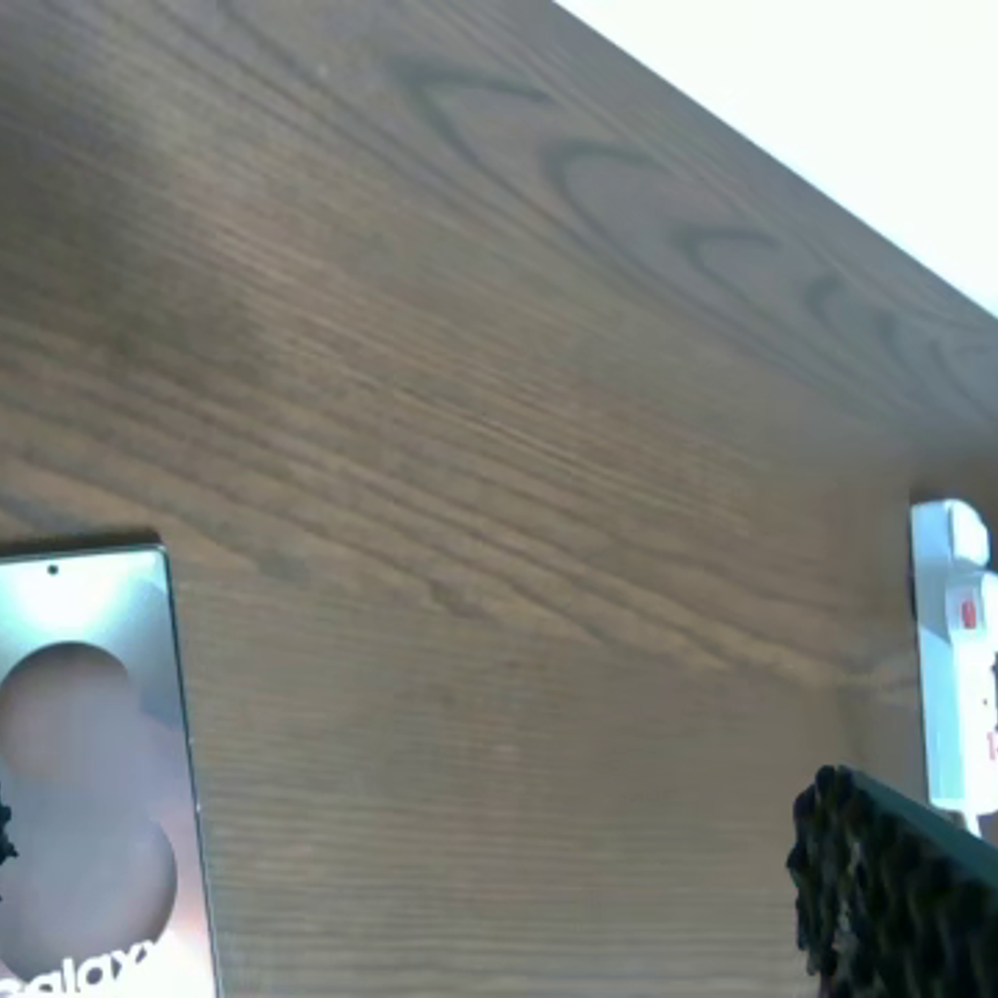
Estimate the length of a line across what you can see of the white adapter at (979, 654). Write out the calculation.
Actual size ~ 20.3 cm
Endpoints: (969, 506), (991, 813)
Apparent size = sqrt((991 - 969)**2 + (813 - 506)**2) = 308 px
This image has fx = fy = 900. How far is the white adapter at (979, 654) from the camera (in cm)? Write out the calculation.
Depth = focal length * actual size / apparent size = 900 * 20.3 / 308 = 59.3 cm
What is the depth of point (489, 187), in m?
0.447
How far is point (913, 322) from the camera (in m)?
0.693
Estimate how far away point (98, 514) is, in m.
0.309
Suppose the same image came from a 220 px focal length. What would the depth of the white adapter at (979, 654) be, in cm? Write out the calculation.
Depth = focal length * actual size / apparent size = 220 * 20.3 / 308 = 14.5 cm
